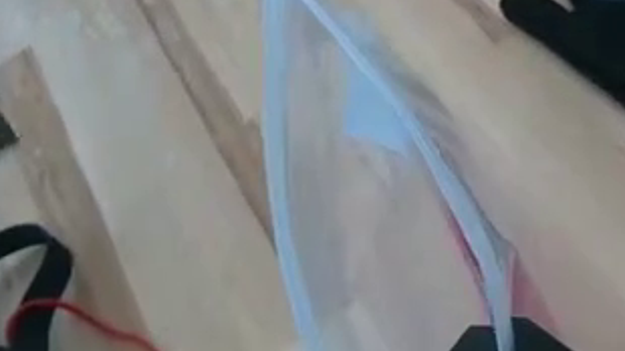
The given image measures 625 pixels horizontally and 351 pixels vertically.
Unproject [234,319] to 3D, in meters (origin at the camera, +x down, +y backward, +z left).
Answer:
(0.063, -0.294, 0.033)

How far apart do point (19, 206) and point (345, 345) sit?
209 mm

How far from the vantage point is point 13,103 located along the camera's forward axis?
1.415 ft

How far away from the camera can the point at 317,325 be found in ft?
0.915

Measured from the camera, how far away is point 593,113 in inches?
10.69

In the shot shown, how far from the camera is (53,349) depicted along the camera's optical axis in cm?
32.7

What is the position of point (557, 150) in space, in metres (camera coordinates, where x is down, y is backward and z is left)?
(-0.011, -0.270, -0.105)

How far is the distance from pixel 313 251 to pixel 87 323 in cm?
11.3

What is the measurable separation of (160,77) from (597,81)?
23.7 cm

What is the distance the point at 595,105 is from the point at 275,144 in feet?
0.496

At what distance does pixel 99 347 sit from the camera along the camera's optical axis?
316 mm

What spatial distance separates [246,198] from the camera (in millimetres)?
325

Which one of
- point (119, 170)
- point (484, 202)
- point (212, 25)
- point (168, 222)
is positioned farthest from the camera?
point (212, 25)

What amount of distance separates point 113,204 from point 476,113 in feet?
0.621

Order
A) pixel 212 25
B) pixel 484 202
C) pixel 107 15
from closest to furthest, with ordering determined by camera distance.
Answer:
pixel 484 202 < pixel 212 25 < pixel 107 15

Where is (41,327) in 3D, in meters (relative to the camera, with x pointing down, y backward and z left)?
(0.073, -0.334, 0.126)

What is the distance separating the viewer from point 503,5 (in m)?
0.315

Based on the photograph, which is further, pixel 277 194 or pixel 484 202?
pixel 277 194

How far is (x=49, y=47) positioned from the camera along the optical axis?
445 millimetres

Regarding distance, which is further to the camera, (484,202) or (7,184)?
(7,184)

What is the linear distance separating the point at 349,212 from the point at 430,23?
0.107m

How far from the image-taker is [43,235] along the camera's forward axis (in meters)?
0.357

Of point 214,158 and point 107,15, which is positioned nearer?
point 214,158
